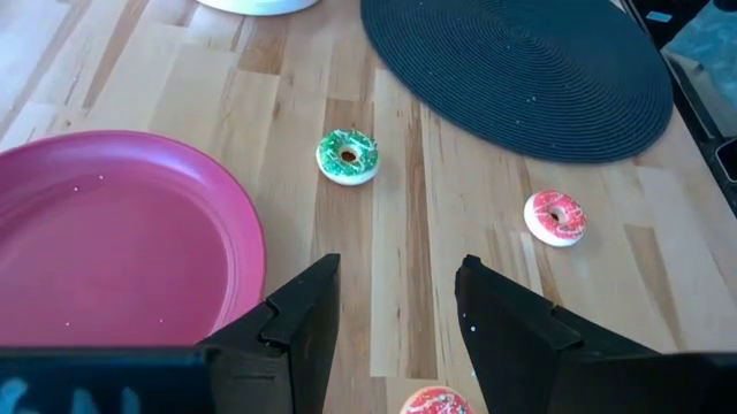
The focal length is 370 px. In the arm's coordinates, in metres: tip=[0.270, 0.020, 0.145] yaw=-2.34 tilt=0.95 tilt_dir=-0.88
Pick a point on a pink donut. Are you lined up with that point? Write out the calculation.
Pink donut: pixel (435, 397)
Where the gripper would land if lowered vertically: (352, 372)
Gap right in the picture ≈ 0.045 m
Gap up in the picture ≈ -0.016 m
Picture right, in the arm's axes = (cos(yaw), sin(yaw)) = (cos(-2.34), sin(-2.34)) = (-0.696, -0.718)
Picture up, in the arm's axes = (-sin(yaw), cos(yaw)) = (0.718, -0.696)
Move = gap right × picture right + gap up × picture up = 0.045 × (-0.696, -0.718) + (-0.016) × (0.718, -0.696) = (-0.043, -0.021) m
New position = tip + move = (0.270, 0.020) + (-0.043, -0.021) = (0.227, -0.001) m
Length of the move = √((-0.043)² + (-0.021)²) = 0.048 m
Lined up (within 0.02 m)? 0.048 ≥ 0.02, so no
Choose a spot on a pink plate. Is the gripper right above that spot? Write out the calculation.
Pink plate: pixel (131, 235)
Where the gripper would land if lowered vertically: (352, 372)
Gap right in the picture ≈ -0.148 m
Gap up in the picture ≈ 0.077 m
Picture right, in the arm's axes = (cos(yaw), sin(yaw)) = (cos(-2.34), sin(-2.34)) = (-0.696, -0.718)
Picture up, in the arm's axes = (-sin(yaw), cos(yaw)) = (0.718, -0.696)
Move = gap right × picture right + gap up × picture up = -0.148 × (-0.696, -0.718) + 0.077 × (0.718, -0.696) = (0.158, 0.053) m
New position = tip + move = (0.270, 0.020) + (0.158, 0.053) = (0.428, 0.073) m
Length of the move = √(0.158² + 0.053²) = 0.167 m
Lined up (within 0.02 m)? 0.167 ≥ 0.02, so no
